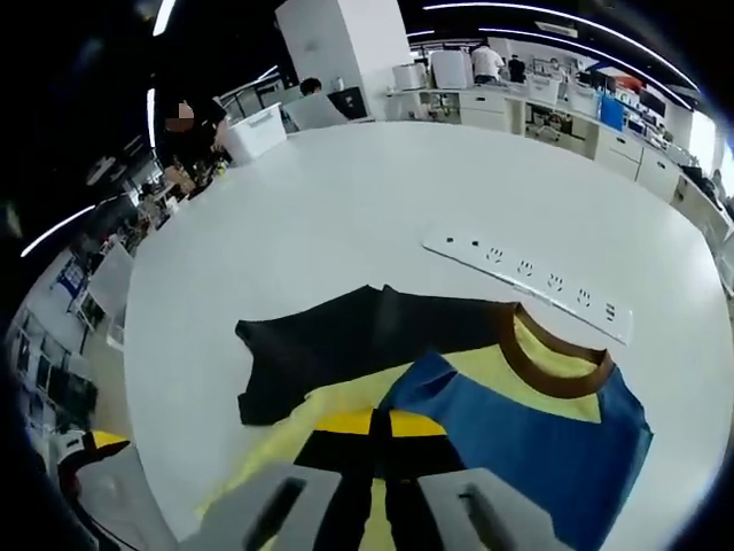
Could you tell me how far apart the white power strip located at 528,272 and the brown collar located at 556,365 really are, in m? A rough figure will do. Straight line: 0.12m.
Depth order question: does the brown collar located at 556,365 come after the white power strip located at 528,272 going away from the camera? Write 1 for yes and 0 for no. 0
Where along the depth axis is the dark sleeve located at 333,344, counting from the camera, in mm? Around 241mm.
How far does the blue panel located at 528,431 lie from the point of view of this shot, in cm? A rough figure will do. Maybe 14cm.
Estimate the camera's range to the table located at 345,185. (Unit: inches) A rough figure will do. About 18in.
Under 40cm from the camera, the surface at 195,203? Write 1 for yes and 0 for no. 0
